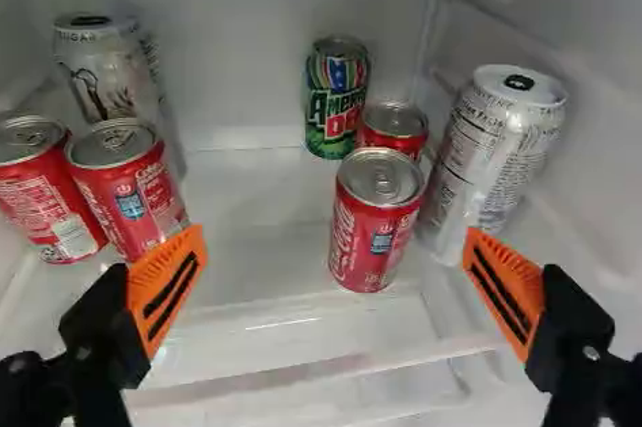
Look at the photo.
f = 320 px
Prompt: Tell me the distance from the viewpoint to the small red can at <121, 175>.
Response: 200 mm

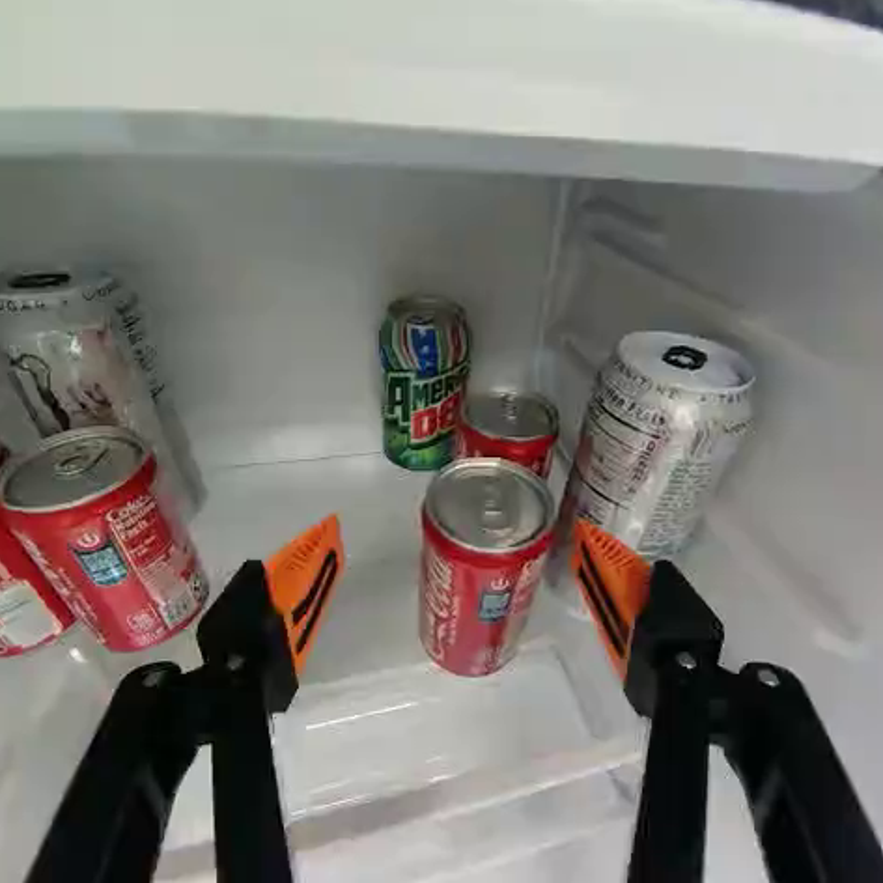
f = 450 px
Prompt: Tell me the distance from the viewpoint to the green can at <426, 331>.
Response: 288 mm

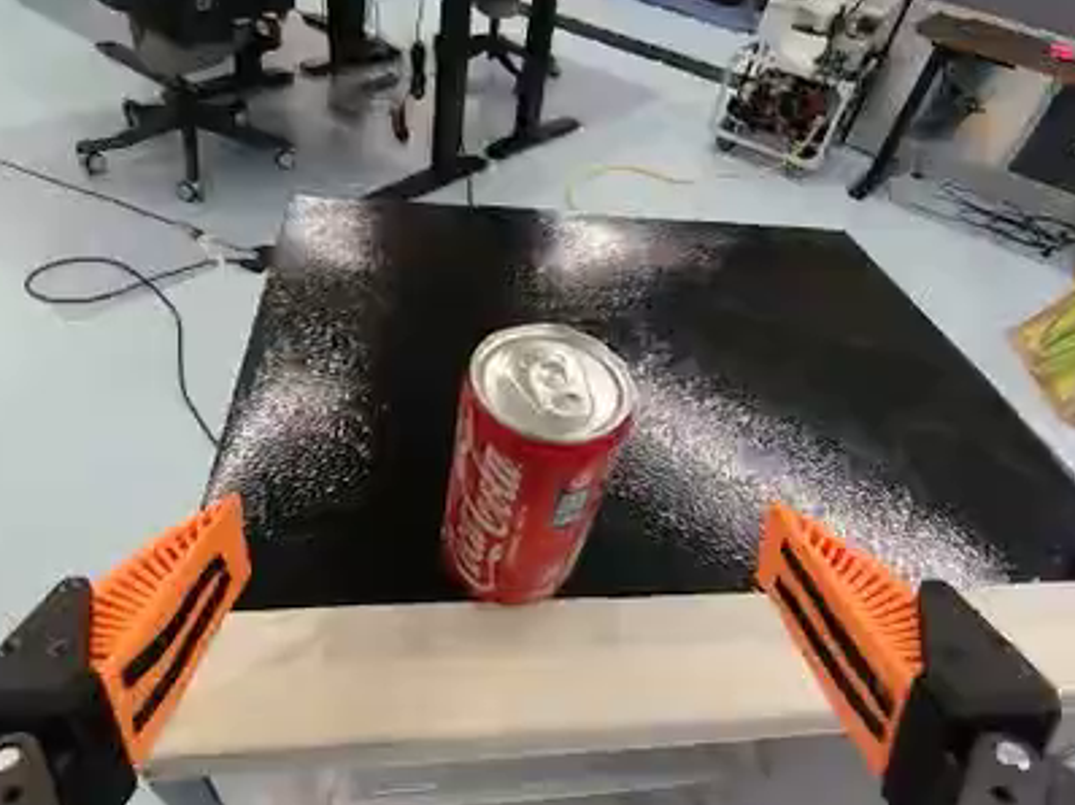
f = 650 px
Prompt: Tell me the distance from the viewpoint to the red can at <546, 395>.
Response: 204 mm

